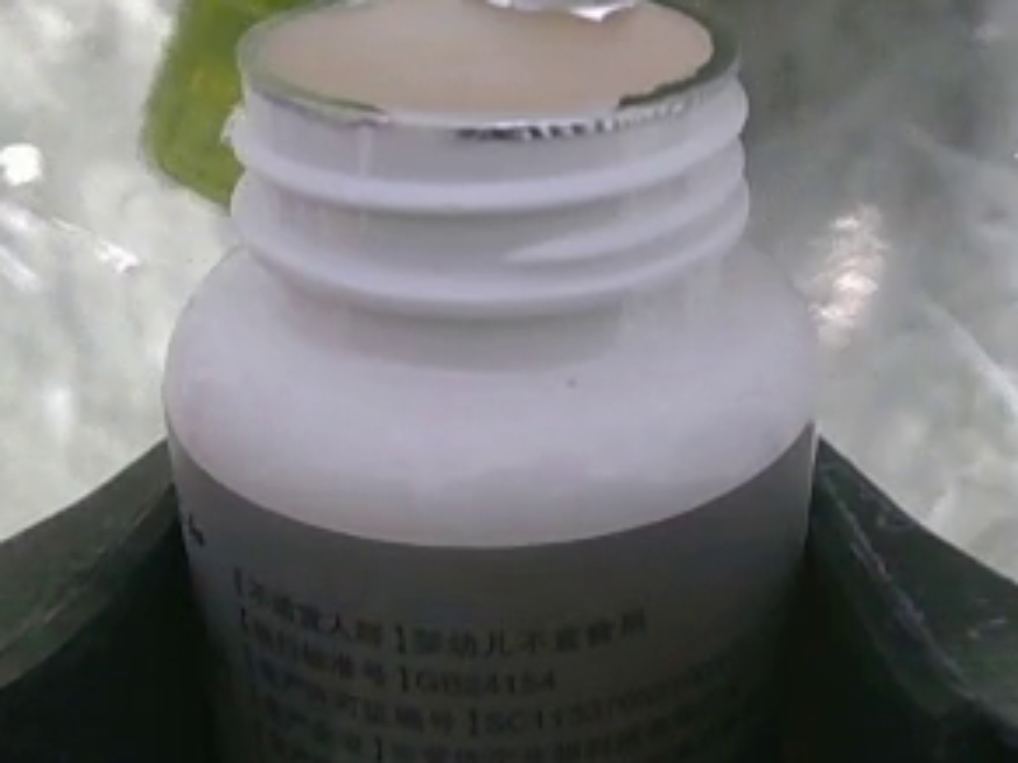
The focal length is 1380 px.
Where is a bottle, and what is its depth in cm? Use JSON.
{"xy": [495, 365], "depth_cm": 8.8}
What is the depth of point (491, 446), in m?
0.086
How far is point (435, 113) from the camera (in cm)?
8.3
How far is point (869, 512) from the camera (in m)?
0.108
